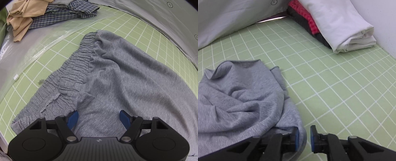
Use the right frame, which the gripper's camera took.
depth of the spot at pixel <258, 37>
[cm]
41.3
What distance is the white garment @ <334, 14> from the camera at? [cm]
34.5
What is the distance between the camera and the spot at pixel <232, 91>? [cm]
22.3
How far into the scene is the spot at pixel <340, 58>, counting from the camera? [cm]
35.9
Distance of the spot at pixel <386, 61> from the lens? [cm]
38.6
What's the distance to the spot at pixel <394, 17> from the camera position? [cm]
34.5
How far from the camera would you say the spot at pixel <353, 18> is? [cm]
39.0
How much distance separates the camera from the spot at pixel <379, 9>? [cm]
38.8
